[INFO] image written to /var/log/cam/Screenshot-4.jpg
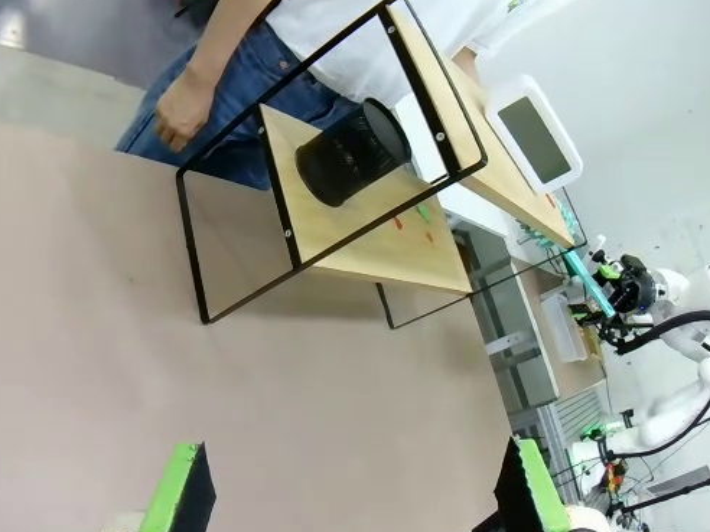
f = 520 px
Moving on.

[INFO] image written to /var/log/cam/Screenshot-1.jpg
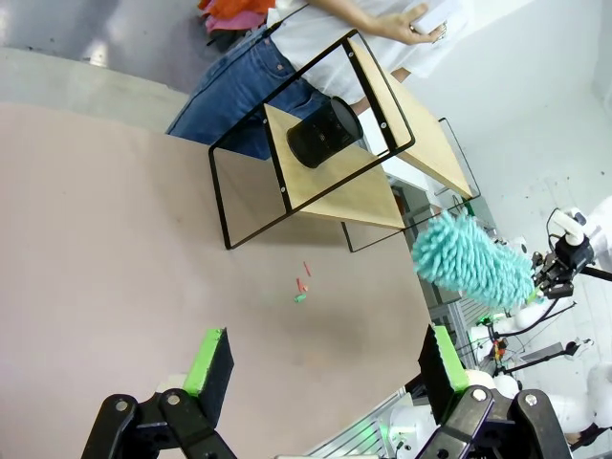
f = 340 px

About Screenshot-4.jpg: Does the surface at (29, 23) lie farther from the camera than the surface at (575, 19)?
No
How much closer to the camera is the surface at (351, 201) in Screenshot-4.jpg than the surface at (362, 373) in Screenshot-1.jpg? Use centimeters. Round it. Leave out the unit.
14
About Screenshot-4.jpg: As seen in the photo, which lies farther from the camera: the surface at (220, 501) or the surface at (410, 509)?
surface at (410, 509)
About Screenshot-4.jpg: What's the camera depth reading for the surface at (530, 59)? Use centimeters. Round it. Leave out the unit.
277
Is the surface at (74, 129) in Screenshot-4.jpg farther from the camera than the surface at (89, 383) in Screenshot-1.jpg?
Yes
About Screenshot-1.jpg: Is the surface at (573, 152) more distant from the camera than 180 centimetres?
Yes
